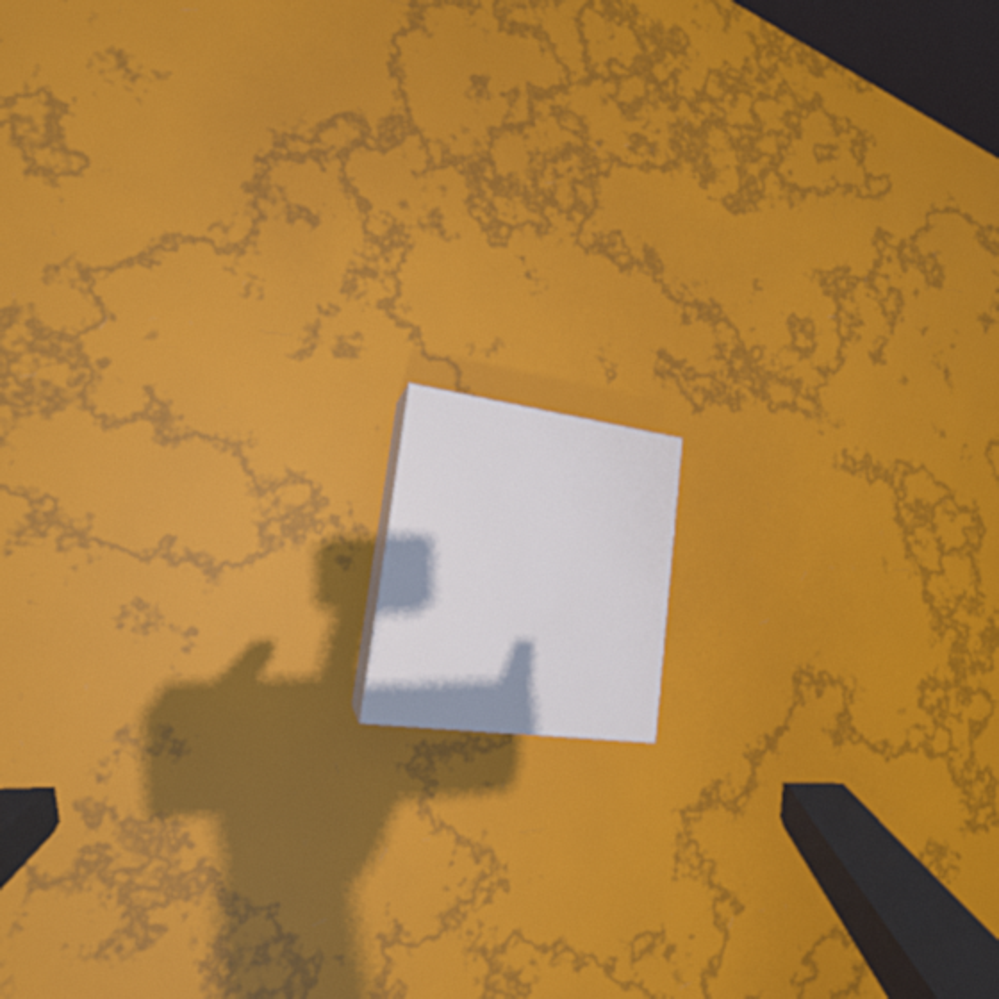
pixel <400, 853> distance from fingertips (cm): 26.3
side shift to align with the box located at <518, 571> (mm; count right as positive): +19
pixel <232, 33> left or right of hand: left
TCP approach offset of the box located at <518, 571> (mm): 212
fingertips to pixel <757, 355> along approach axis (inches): 12.9
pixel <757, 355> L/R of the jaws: right
